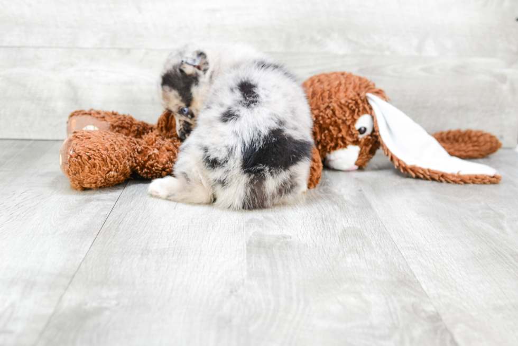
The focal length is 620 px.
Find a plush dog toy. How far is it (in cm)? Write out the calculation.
Position in the image: (332, 132)
Edge pixels: (63, 145), (491, 135)
Span in the image = √((491 − 63)² + (145 − 135)²) = 428 px
Real span ≈ 50.4 cm
Distance from the camera = focal length × real span ÷ span in the image = 620 × 50.4 ÷ 428 = 73.0 cm
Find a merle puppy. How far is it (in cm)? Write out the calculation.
Position in the image: (234, 128)
Edge pixels: (206, 47), (263, 206)
Span in the image = √((263 − 206)² + (206 − 47)²) = 169 px
Real span ≈ 17.1 cm
Distance from the camera = focal length × real span ÷ span in the image = 620 × 17.1 ÷ 169 = 62.7 cm
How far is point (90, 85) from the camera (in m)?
0.85
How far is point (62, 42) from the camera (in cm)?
84.0
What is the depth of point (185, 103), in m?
0.69
